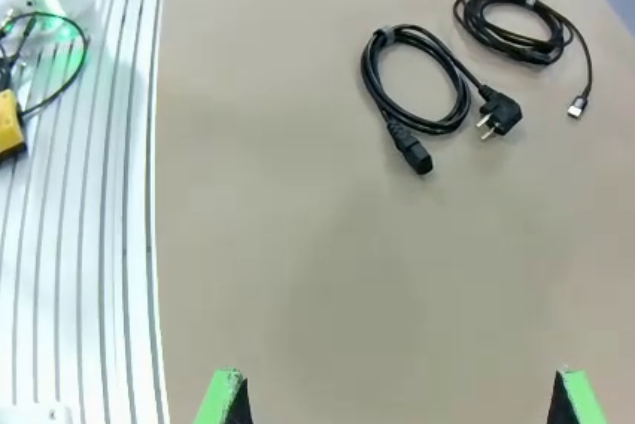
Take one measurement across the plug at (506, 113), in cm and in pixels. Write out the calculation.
Actual size ≈ 3.9 cm
Edge pixels: (481, 112), (521, 114)
Size in pixels = √((521 − 481)² + (114 − 112)²) = 40 px
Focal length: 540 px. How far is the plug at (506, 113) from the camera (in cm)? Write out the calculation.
Distance = focal length × actual size / size in pixels = 540 × 3.9 / 40 = 52.6 cm
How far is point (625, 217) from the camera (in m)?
0.489
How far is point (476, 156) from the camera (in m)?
0.505
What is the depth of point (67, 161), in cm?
63.4
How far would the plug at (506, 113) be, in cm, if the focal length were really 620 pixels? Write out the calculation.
Distance = focal length × actual size / size in pixels = 620 × 3.9 / 40 = 60.5 cm
